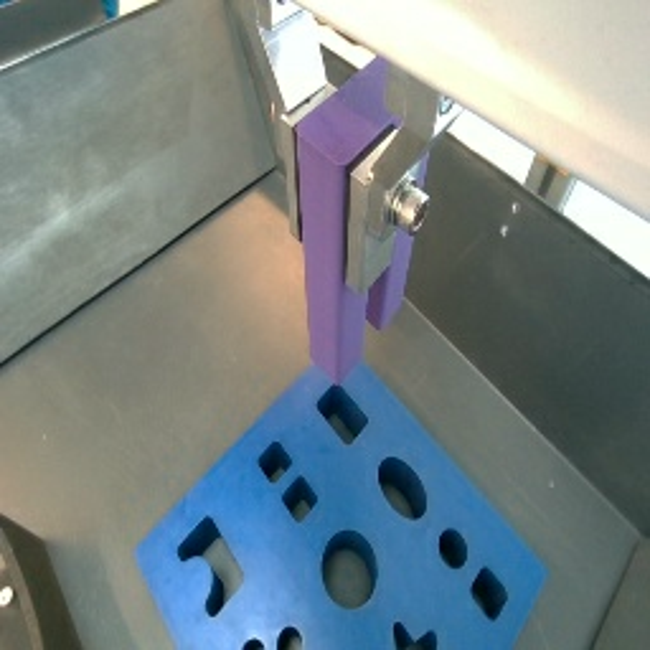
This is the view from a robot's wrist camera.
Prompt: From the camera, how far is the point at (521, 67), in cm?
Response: 6.2 centimetres

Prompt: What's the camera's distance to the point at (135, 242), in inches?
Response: 19.7 inches

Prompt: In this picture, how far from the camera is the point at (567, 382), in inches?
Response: 14.5 inches

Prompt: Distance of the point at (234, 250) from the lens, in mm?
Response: 524 millimetres

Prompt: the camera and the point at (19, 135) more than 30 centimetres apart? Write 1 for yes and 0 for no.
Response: 1

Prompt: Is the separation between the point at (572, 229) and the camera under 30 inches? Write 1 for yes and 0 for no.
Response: 1

